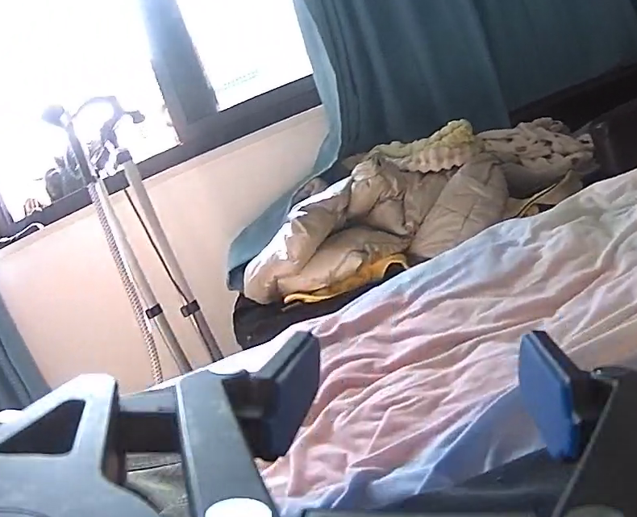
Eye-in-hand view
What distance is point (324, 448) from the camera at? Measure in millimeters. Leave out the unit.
449
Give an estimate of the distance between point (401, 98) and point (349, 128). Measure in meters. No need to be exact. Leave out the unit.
0.20
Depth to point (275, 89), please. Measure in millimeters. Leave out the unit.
1792
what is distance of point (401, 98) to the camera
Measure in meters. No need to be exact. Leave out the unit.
1.66
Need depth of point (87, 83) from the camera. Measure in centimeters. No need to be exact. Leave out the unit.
187
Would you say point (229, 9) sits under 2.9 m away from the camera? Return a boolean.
true
